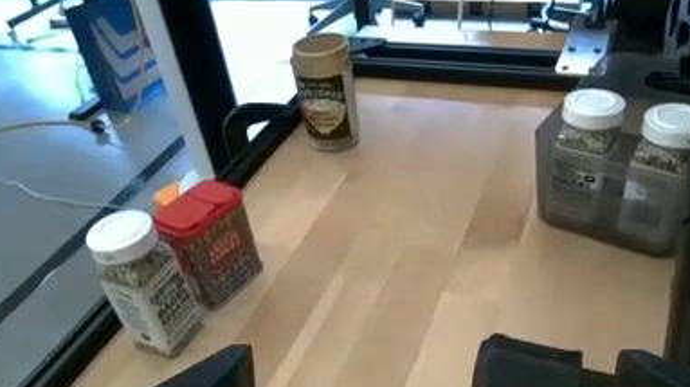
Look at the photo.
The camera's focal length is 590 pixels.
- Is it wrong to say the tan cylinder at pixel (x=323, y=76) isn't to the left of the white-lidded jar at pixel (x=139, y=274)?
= no
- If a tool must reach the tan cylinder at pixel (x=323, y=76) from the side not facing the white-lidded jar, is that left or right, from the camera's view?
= right
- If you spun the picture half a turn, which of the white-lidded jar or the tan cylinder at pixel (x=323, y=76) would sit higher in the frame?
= the white-lidded jar
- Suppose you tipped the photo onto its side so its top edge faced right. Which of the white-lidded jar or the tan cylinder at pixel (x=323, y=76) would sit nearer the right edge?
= the tan cylinder
